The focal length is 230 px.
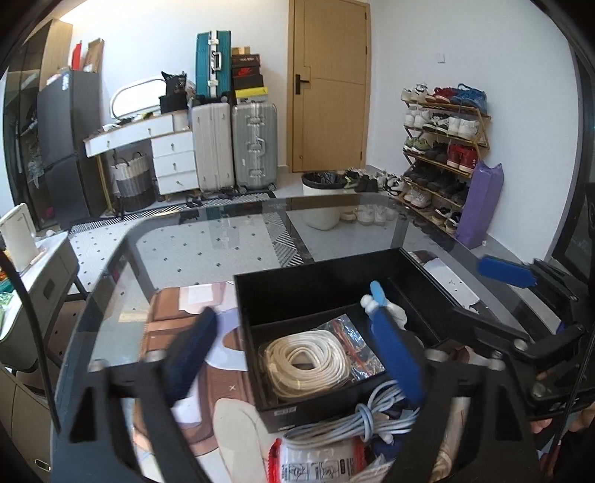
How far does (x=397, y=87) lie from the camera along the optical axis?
1.610 meters

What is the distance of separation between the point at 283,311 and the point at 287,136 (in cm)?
221.0

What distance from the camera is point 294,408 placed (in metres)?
0.103

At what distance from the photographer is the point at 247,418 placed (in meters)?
0.144

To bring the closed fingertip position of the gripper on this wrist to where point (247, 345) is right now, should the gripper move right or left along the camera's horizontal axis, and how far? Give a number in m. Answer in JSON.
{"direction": "left", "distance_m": 0.031}

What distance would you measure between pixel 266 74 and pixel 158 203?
1.528 metres

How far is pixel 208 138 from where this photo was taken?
148.3 cm

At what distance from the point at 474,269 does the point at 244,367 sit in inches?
15.77

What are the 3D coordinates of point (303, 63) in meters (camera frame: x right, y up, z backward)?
(0.072, 1.772, -1.686)

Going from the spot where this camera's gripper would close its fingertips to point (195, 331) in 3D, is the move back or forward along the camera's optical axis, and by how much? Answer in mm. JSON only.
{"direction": "back", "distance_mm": 49}

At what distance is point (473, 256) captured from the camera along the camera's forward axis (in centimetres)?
35.5

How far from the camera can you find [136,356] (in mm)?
177

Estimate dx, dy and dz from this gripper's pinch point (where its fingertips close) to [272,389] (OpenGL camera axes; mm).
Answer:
(-17, -73, -17)

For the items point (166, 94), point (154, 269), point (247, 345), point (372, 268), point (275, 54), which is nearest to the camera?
point (247, 345)

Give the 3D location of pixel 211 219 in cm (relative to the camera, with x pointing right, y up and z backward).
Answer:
(-18.0, 5.7, -46.0)

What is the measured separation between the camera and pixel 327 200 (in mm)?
560

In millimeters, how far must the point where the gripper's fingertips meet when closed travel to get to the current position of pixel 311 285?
86

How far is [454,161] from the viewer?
112.3 centimetres

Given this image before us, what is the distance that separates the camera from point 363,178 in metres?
1.840

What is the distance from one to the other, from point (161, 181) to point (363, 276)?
1.838 m

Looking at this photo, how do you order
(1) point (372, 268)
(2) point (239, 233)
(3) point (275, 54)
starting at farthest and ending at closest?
(3) point (275, 54) > (2) point (239, 233) > (1) point (372, 268)

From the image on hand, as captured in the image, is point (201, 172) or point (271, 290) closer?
point (271, 290)

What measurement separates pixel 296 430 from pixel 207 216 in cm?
44.3

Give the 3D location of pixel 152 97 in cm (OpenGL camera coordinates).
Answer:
(-126.8, 132.3, -139.2)

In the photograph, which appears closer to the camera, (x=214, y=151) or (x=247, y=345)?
(x=247, y=345)

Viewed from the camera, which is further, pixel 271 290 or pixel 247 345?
pixel 271 290

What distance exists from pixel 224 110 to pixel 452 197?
170.1 cm
